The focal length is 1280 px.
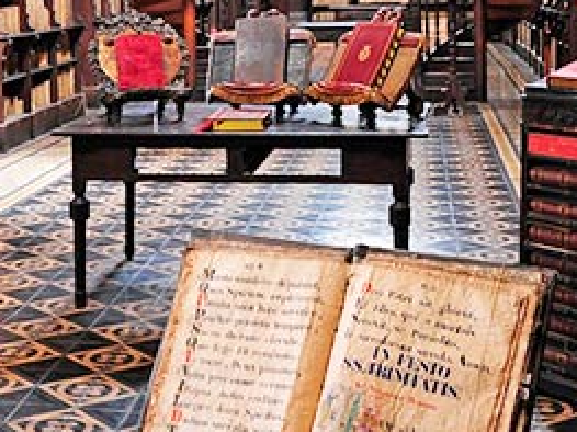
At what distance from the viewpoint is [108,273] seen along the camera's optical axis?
19.8ft

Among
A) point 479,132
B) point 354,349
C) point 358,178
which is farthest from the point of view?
point 479,132

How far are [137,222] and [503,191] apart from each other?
2374 mm

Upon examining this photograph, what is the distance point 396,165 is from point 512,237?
1.83 meters

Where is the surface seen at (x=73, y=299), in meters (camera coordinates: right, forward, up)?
(-0.93, 5.53, -0.36)

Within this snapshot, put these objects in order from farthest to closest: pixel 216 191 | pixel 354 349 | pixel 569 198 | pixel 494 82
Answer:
1. pixel 494 82
2. pixel 216 191
3. pixel 569 198
4. pixel 354 349

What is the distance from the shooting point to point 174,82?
5.48m

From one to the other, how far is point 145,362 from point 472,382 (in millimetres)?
1855

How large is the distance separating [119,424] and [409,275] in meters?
1.29

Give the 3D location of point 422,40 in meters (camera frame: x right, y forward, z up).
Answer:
(0.56, 5.48, 0.74)

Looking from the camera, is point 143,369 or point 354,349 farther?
point 143,369

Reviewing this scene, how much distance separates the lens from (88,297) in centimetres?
557

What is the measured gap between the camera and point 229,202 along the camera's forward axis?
795 centimetres

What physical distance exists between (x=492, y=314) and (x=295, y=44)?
2878 mm

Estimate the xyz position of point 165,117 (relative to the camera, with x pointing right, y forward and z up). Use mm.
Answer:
(-539, 5616, 433)

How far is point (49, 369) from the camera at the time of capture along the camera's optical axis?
461cm

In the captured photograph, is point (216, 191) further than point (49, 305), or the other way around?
point (216, 191)

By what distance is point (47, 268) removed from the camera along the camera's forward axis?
6119 mm

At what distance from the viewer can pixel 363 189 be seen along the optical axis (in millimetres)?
8453

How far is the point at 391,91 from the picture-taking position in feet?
17.5

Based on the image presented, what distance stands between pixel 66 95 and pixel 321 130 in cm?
783

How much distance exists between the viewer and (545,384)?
4.37 metres
